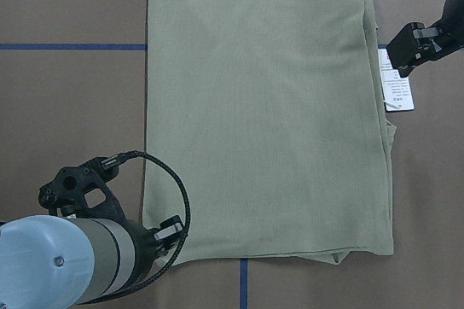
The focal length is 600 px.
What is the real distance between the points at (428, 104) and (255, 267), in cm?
34.1
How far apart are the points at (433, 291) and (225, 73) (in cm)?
41.7
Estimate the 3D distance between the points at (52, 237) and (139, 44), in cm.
49.4
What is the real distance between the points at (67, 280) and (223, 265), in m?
0.361
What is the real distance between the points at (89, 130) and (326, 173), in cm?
34.2
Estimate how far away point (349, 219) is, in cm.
79.3
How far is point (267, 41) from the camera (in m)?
0.900
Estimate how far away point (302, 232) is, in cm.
79.8
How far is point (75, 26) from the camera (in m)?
0.911
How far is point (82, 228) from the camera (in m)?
0.502
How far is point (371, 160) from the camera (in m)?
0.830
